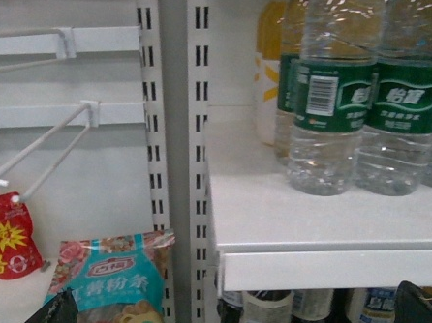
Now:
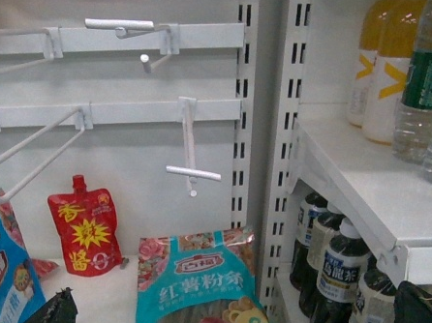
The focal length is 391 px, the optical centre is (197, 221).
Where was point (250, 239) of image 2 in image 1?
[170, 242]
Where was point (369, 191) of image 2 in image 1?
[224, 195]
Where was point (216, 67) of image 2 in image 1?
[120, 70]
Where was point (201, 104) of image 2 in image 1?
[105, 108]
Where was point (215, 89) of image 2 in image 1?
[121, 92]
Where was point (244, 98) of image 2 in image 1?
[153, 100]
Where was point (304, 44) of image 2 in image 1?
[206, 46]
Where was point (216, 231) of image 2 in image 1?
[136, 234]
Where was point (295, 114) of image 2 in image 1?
[205, 117]
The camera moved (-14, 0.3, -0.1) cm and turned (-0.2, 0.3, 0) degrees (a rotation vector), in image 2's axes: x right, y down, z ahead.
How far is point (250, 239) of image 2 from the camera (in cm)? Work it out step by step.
Same point in image 1: (170, 242)
Lens distortion: small
Corrected for the turn = (170, 242) rotated by (0.2, -0.3, 0) degrees = (168, 241)
Parallax in x = 168 - 250 = -82 px
Pixels from centre = 168 - 197 = -29 px
Depth = (focal length * move right - pixels from centre * move ahead) / parallax = (391 * (-14) - (-29) * (-0.1)) / (-82) = (-5474 - 2.9) / (-82) = -5476.9 / (-82) = 66.8 cm
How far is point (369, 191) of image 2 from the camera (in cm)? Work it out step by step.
Same point in image 1: (224, 195)
Lens distortion: small
Corrected for the turn = (224, 195) rotated by (0.2, -0.3, 0) degrees = (222, 194)
Parallax in x = 222 - 369 = -147 px
Pixels from centre = 222 - 197 = 25 px
Depth = (focal length * move right - pixels from centre * move ahead) / parallax = (391 * (-14) - 25 * (-0.1)) / (-147) = (-5474 - (-2.5)) / (-147) = -5471.5 / (-147) = 37.2 cm
